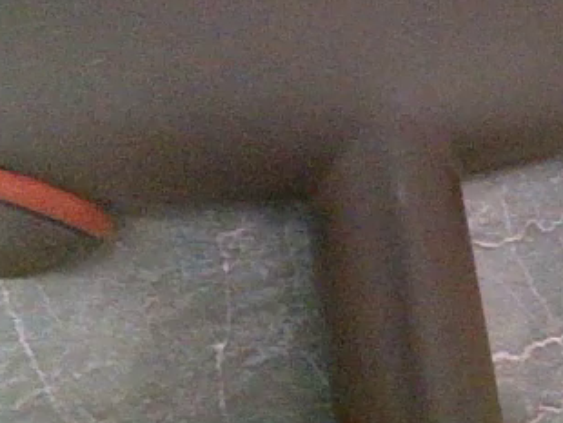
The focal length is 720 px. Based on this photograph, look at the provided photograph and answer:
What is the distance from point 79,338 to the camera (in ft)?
0.314

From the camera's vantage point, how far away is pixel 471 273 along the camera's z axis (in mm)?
83

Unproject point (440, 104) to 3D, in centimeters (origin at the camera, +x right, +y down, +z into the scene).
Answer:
(1.8, -1.2, 8.1)

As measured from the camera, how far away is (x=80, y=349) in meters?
0.096

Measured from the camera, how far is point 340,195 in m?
0.083

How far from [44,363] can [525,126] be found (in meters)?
0.068

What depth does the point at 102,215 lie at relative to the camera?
3.43 inches

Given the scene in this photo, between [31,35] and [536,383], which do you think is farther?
[536,383]

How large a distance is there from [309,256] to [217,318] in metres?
0.015

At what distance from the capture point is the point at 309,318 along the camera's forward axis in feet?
0.322

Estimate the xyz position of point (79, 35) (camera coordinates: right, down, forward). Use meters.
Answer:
(-0.021, -0.018, 0.077)

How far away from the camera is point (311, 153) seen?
8.3 centimetres

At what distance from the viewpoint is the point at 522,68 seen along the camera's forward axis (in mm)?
82

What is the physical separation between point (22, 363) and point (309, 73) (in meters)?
0.053

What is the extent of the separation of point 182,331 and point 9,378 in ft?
0.074

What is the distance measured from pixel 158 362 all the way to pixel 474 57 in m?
0.056

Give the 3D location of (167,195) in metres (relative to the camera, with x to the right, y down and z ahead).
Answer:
(-0.013, -0.002, 0.086)

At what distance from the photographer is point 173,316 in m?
0.097

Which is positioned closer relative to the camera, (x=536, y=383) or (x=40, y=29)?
(x=40, y=29)

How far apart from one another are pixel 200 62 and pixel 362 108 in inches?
0.72
